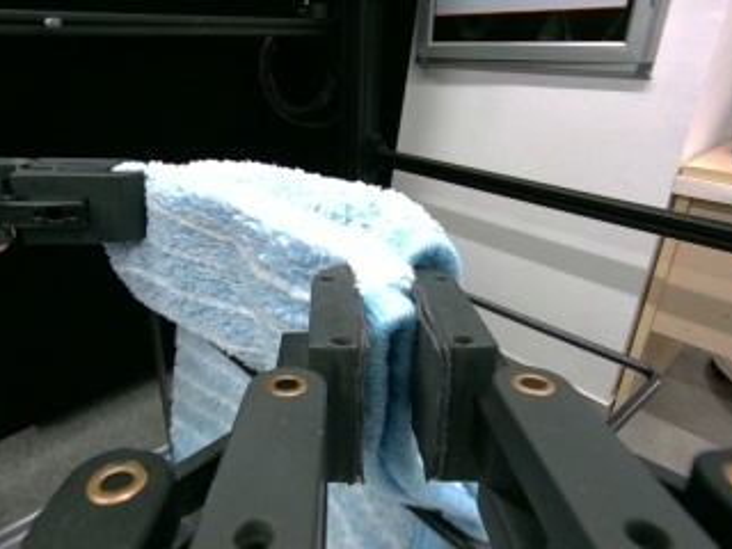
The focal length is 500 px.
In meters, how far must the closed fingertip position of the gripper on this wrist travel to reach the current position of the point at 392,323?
0.020

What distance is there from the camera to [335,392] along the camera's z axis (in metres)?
0.077

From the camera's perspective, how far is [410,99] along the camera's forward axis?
1.520 meters

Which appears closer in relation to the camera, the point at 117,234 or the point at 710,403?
the point at 117,234

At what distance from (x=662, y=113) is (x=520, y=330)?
0.680 metres

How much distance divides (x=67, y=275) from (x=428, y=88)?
1098 millimetres

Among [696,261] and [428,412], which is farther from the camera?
[696,261]

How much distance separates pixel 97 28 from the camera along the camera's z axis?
2.844 feet

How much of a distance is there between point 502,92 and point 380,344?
1.372 meters

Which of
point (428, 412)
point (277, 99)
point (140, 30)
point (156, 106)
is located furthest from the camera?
point (277, 99)

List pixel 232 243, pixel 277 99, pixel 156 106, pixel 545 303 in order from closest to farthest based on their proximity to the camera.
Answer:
pixel 232 243 → pixel 156 106 → pixel 277 99 → pixel 545 303

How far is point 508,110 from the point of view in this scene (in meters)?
1.326

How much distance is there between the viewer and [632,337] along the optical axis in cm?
130.4

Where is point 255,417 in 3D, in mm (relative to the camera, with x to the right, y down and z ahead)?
(-14, 18, 62)

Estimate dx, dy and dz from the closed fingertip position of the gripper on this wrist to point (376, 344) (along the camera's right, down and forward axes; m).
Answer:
(0.000, 0.004, -0.021)

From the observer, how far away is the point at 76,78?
3.133ft

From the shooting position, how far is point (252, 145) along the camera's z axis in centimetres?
131.4

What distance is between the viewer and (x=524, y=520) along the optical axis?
67mm

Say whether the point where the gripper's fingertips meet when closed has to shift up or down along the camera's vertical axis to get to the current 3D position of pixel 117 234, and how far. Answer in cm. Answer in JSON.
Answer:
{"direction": "up", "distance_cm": 2.2}

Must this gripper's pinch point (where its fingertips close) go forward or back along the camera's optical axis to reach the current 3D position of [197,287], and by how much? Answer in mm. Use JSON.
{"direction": "forward", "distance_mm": 53}

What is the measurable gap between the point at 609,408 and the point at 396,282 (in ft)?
4.907

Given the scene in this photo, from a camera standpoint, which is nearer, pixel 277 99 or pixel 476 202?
pixel 277 99

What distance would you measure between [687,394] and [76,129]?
1.801 meters

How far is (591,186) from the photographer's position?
124.0 centimetres

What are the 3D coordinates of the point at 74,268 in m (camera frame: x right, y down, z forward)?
(-0.693, -0.014, 1.132)

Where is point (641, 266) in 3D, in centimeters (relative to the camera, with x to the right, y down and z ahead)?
(65.8, -1.9, 122.8)

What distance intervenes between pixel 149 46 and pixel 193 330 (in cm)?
107.5
